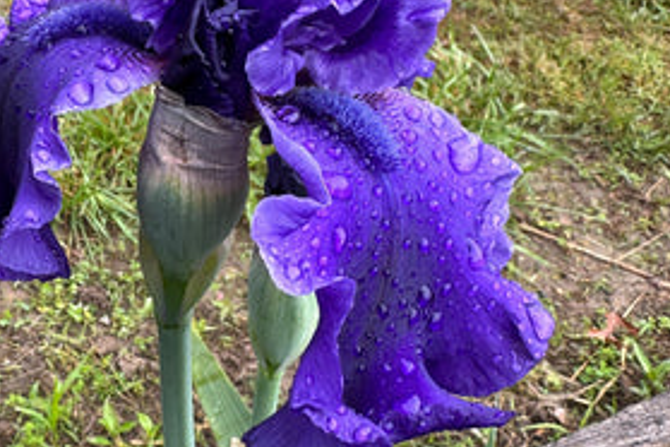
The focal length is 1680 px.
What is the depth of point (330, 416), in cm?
30.2
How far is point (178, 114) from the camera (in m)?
0.33
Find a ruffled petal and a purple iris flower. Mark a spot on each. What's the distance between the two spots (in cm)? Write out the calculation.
Ruffled petal: pixel (397, 267), depth ≈ 31.3 cm
Purple iris flower: pixel (270, 44), depth ≈ 32.3 cm
Difference in the image plane ≈ 4.8 cm
Depth difference = 32.3 − 31.3 = 1.0 cm
Straight-line distance = √(difference in the image plane² + depth difference²) = √(4.8² + 1.0²) = 4.9 cm
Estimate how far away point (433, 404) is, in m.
0.31
